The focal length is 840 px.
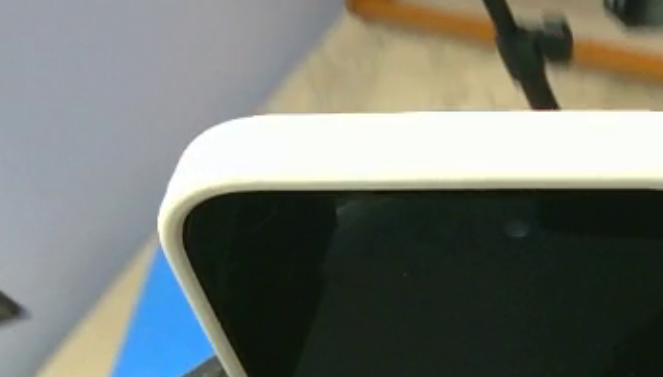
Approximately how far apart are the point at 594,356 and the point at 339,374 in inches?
1.45

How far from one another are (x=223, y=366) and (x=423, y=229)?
0.04 metres

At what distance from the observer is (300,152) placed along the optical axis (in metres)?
0.10

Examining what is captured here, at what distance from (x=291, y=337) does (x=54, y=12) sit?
2.119 feet

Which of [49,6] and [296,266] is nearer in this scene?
[296,266]

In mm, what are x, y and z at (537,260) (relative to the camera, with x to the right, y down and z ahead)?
(25, 9, 99)

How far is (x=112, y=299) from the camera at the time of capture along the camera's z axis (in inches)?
30.33

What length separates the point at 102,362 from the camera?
2.379ft

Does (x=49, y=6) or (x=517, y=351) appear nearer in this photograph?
(x=517, y=351)

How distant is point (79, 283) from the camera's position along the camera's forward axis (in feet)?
2.58

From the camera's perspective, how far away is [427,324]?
0.11 metres

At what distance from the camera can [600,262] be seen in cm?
9.6

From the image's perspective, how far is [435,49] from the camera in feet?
2.41

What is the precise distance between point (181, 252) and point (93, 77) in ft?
2.17

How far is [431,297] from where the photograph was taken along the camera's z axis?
10.6 centimetres

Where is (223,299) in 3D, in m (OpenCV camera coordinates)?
(-0.014, 0.015, 0.113)

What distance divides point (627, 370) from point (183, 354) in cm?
57.3

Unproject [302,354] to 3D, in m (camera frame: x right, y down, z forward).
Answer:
(-0.004, 0.023, 0.119)

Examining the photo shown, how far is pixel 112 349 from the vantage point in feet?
2.39

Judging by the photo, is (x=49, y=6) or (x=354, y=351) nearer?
(x=354, y=351)

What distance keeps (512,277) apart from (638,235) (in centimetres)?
1.7
